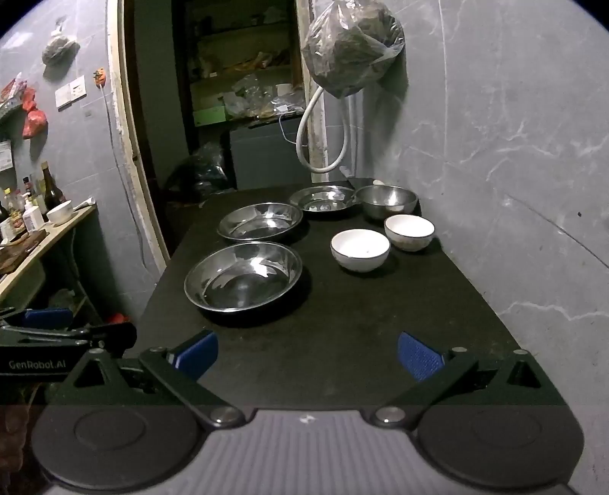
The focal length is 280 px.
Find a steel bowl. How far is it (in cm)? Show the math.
Position in the image: (246, 275)
Endpoints: (186, 295), (299, 258)
Size in the image = √((299 - 186)² + (295 - 258)²) = 119 px
Physical size ≈ 16.5 cm
Distance = focal length · physical size / size in the image = 280 · 16.5 / 119 = 38.8 cm
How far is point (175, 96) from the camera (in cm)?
165.7
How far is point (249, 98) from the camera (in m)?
1.82
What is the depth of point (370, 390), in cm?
24.2
